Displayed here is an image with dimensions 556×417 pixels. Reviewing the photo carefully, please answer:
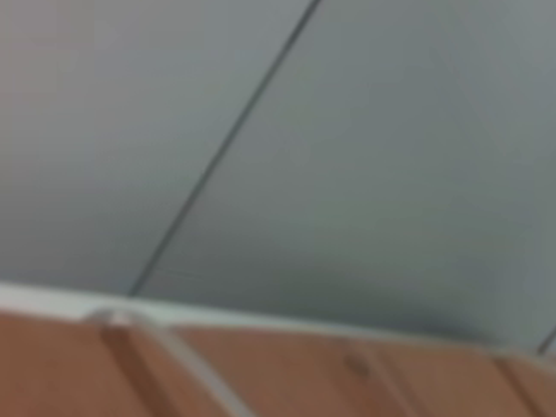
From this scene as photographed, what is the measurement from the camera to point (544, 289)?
85.9cm

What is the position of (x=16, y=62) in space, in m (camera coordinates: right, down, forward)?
(-0.153, -0.085, 0.620)

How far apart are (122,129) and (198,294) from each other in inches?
6.05

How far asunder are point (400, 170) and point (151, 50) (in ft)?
0.688

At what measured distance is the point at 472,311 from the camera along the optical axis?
85.2 cm

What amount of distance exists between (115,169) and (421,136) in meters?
0.217

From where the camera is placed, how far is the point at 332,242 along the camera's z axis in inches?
30.44

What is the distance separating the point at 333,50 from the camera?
26.98 inches

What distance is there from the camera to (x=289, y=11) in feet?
2.165

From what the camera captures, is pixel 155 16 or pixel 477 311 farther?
pixel 477 311

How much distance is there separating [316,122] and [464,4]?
12.4 cm

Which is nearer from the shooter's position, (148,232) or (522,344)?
(148,232)

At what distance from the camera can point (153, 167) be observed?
68.9 centimetres

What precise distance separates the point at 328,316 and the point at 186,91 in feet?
0.780

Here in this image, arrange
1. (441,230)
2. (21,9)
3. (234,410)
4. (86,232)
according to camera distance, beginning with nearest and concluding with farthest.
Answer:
(234,410), (21,9), (86,232), (441,230)

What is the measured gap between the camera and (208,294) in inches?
30.15

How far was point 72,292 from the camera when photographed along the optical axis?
28.43 inches

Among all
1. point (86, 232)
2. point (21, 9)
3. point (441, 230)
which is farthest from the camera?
point (441, 230)

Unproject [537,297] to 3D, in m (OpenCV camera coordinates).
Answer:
(0.216, 0.074, 0.862)

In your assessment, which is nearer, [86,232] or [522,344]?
[86,232]

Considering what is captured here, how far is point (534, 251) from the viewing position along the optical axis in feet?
2.734

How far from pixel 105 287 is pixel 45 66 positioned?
0.571ft

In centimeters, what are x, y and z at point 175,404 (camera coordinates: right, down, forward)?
(-2.6, 5.1, 26.9)
